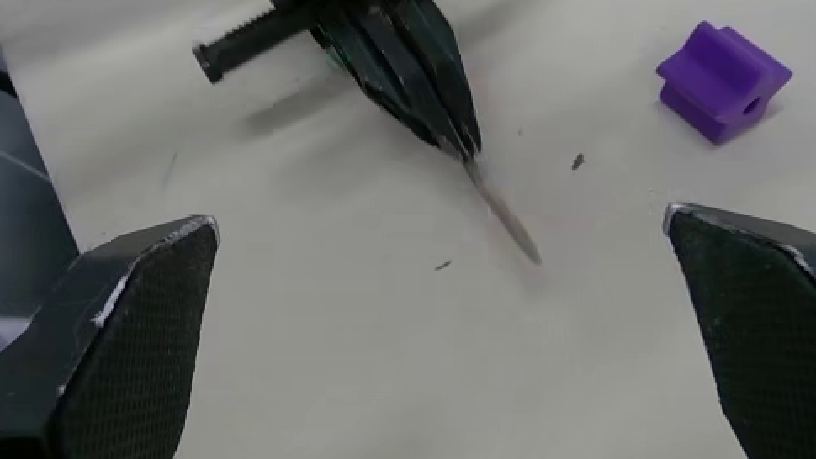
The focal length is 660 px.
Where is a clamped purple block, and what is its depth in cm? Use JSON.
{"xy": [722, 79], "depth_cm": 22.0}
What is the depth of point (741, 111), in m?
0.220
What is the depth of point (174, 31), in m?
0.324
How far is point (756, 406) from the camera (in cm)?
8.1
